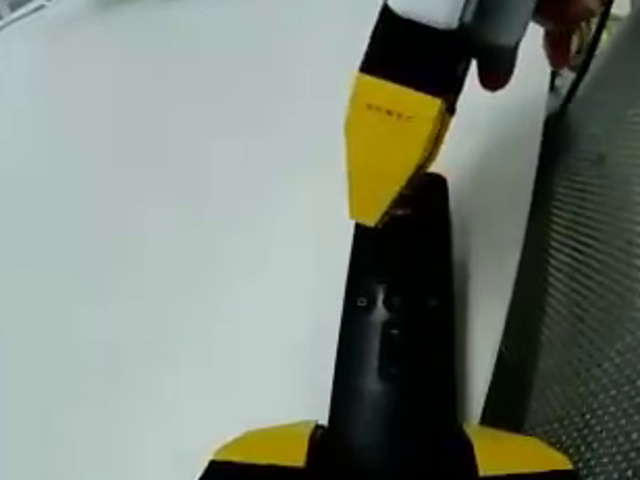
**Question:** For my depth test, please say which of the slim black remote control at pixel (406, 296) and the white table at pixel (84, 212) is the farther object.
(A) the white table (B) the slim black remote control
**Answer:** (A)

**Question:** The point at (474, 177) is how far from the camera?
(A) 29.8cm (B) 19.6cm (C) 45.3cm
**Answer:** (B)

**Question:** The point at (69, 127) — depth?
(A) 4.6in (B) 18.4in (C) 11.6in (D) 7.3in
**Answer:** (C)

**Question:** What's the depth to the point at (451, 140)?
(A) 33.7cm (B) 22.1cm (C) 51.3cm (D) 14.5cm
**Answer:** (B)

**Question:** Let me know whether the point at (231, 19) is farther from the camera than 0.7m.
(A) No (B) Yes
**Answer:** (A)

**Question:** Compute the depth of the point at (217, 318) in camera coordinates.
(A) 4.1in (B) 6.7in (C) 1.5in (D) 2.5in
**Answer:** (B)

